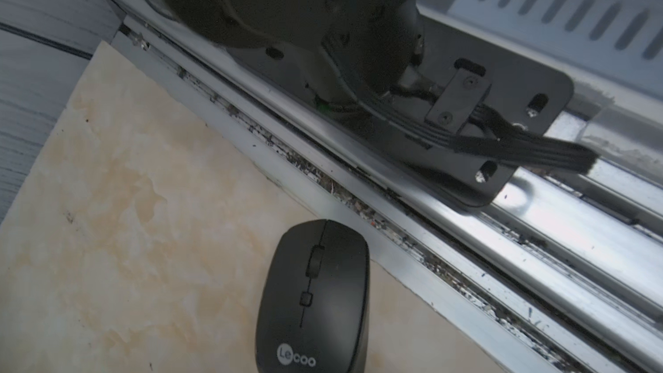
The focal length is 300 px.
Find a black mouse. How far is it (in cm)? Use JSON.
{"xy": [314, 319], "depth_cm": 14.3}
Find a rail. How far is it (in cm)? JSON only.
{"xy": [459, 236], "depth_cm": 15.3}
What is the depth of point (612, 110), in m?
0.133
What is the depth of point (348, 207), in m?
0.179
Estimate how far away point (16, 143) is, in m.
0.324
